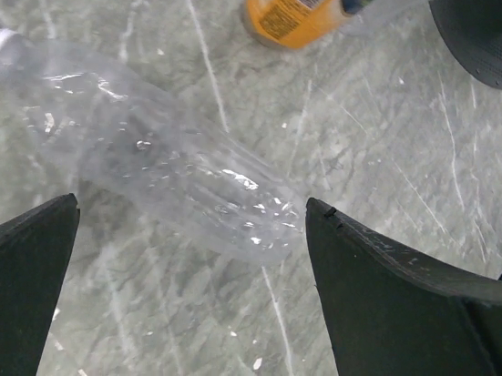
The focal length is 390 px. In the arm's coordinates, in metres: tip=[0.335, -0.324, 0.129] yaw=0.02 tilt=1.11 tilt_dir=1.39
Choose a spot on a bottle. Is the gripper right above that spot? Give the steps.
Bottle: pixel (117, 134)
Going straight down, the gripper lands at: (131, 216)
Gap right in the image ≈ -0.012 m
Gap up in the image ≈ 0.052 m
Image right, in the arm's axes = (cos(yaw), sin(yaw)) = (cos(0.02), sin(0.02)) = (1.000, 0.020)
Image up, in the arm's axes = (-sin(yaw), cos(yaw)) = (-0.020, 1.000)
Move = gap right · image right + gap up · image up = -0.012 · (1.000, 0.020) + 0.052 · (-0.020, 1.000) = (-0.013, 0.052) m
Goal = tip + move = (0.335, -0.324) + (-0.013, 0.052) = (0.322, -0.272) m
Distance to move = √((-0.013)² + 0.052²) = 0.054 m
Lined up (within 0.02 m)? 0.054 ≥ 0.02, so no
